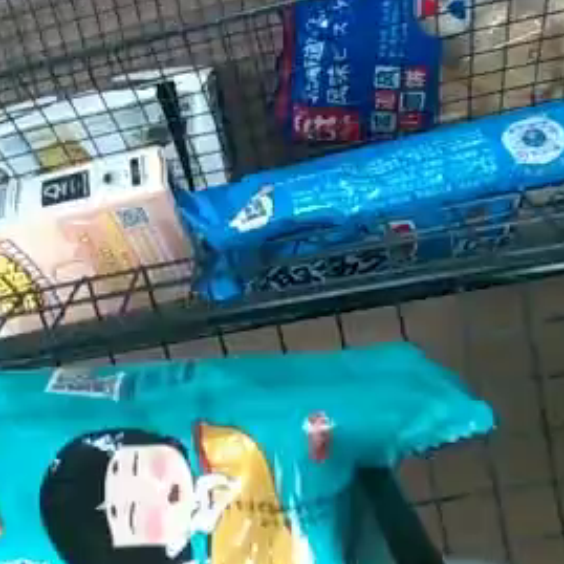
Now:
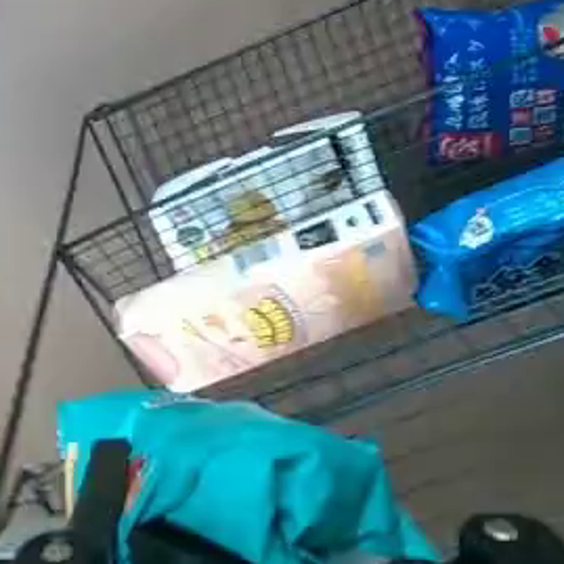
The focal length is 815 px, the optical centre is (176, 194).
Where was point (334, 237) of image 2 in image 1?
[85, 193]
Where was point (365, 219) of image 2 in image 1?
[125, 176]
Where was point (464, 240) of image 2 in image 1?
[236, 220]
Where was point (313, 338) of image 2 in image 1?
[70, 313]
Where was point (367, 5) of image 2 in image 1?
out of view
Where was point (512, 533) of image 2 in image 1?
on the gripper
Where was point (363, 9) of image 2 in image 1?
out of view
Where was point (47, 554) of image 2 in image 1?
on the gripper
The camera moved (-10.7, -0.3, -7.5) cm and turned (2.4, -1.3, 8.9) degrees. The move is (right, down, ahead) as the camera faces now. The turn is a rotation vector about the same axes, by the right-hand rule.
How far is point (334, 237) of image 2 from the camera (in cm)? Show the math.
In image 1: (85, 193)
Lens distortion: small
Without the rotation = (85, 193) rotated by (-2.4, 1.3, -8.9) degrees = (107, 240)
Disparity in x = 107 - 334 = -227 px
Pixels from centre = 107 - 176 = -69 px
Depth = (focal length * move right - pixels from centre * move ahead) / disparity = (815 * (-10.7) - (-69) * (-7.5)) / (-227) = (-8720.5 - 517.5) / (-227) = -9238 / (-227) = 40.7 cm
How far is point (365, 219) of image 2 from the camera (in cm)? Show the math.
In image 1: (125, 176)
Lens distortion: small
Without the rotation = (125, 176) rotated by (-2.4, 1.3, -8.9) degrees = (144, 217)
Disparity in x = 144 - 365 = -221 px
Pixels from centre = 144 - 176 = -32 px
Depth = (focal length * move right - pixels from centre * move ahead) / disparity = (815 * (-10.7) - (-32) * (-7.5)) / (-221) = (-8720.5 - 240) / (-221) = -8960.5 / (-221) = 40.5 cm
